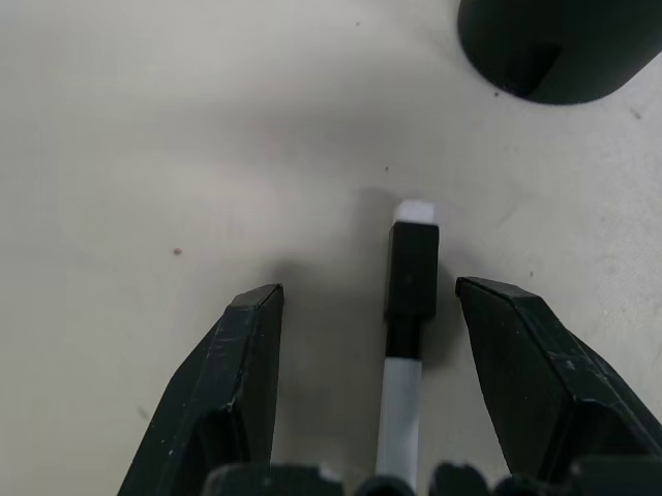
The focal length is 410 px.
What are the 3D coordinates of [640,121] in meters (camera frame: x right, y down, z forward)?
(0.099, -0.042, 0.129)

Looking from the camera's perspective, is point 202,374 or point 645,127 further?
point 645,127

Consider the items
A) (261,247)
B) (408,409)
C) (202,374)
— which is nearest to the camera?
(202,374)

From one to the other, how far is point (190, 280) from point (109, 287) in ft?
0.076

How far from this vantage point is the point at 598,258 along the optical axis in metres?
0.115

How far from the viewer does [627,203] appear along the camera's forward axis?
120mm

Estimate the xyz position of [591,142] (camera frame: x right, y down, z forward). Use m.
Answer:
(0.082, -0.034, 0.126)

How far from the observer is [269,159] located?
0.405ft

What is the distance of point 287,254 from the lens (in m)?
0.114

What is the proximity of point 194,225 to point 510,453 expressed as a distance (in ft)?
0.314

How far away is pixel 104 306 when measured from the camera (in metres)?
0.112

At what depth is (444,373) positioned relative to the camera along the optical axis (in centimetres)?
10.2

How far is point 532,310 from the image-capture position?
7.6cm

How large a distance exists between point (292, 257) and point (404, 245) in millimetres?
31

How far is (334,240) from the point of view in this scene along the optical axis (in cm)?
11.5

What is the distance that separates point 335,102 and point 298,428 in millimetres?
96

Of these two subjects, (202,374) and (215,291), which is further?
(215,291)

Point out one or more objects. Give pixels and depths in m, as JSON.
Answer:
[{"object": "black-capped marker", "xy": [404, 342], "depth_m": 0.099}]
